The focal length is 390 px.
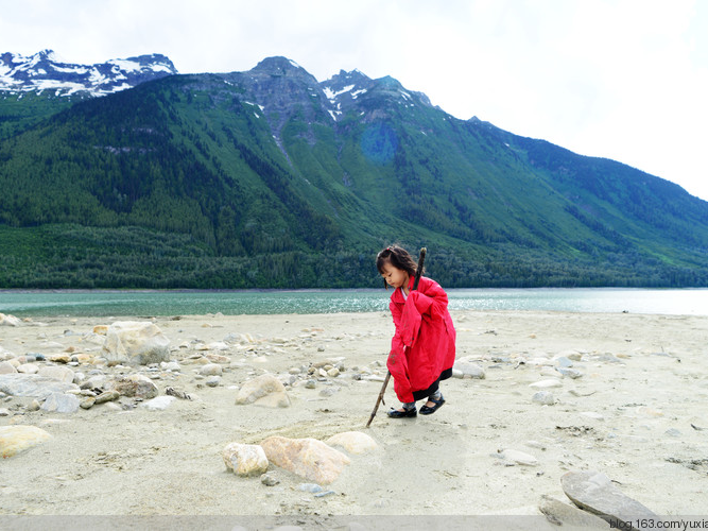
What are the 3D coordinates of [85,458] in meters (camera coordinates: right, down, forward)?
(-2.58, 1.86, 3.84)

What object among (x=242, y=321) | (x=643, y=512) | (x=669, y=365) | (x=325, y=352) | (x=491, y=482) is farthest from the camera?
(x=242, y=321)

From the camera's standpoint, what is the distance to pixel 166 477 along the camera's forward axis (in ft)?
11.0

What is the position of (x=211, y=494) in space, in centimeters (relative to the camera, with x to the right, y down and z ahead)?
(-110, 178, 307)

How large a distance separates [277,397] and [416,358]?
7.57 ft

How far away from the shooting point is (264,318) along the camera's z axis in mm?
27673

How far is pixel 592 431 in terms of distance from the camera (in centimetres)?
462

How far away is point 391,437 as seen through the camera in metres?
4.50

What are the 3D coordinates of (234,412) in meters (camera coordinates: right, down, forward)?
(-1.68, 2.08, 5.55)

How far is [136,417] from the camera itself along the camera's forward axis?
16.7ft

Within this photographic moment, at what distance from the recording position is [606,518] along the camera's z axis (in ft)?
8.68

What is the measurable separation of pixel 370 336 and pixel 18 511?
13.4 m

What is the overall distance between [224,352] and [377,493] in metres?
8.66

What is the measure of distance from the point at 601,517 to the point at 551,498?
329mm

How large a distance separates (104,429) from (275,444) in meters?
2.30

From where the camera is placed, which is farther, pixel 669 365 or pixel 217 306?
pixel 217 306

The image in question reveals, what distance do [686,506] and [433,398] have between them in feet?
9.25

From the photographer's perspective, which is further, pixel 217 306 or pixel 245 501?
pixel 217 306

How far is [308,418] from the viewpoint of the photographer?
5.29 meters

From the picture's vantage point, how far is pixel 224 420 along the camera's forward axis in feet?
17.1

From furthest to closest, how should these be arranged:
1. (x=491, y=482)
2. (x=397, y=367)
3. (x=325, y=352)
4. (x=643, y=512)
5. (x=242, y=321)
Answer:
1. (x=242, y=321)
2. (x=325, y=352)
3. (x=397, y=367)
4. (x=491, y=482)
5. (x=643, y=512)

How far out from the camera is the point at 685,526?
2555 mm

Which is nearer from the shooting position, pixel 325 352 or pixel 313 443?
pixel 313 443
